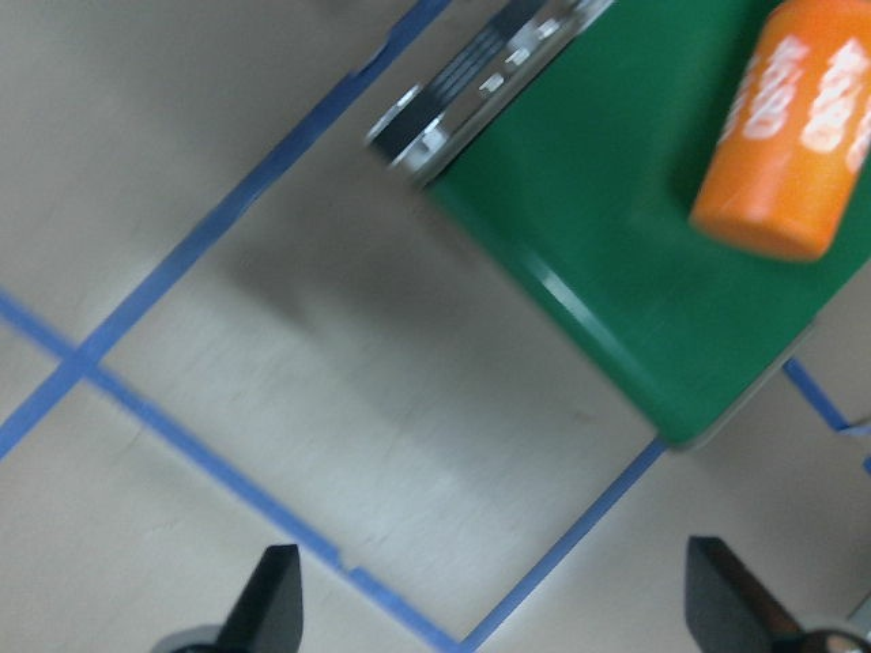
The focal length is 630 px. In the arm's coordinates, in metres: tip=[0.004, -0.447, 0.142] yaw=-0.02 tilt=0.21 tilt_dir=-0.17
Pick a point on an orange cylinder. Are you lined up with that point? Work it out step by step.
Orange cylinder: at (791, 153)
Going straight down, the gripper lands at: (404, 405)
Gap right in the picture ≈ 0.121 m
Gap up in the picture ≈ 0.106 m
Picture right, in the arm's axes = (cos(yaw), sin(yaw)) = (cos(-0.02), sin(-0.02)) = (1.000, -0.020)
Picture up, in the arm's axes = (-sin(yaw), cos(yaw)) = (0.020, 1.000)
Move = gap right * picture right + gap up * picture up = 0.121 * (1.000, -0.020) + 0.106 * (0.020, 1.000) = (0.123, 0.104) m
Target = tip + move = (0.004, -0.447) + (0.123, 0.104) = (0.127, -0.343) m
Distance to move = sqrt(0.123^2 + 0.104^2) = 0.161 m
Lined up (within 0.02 m)? 0.161 >= 0.02, so no
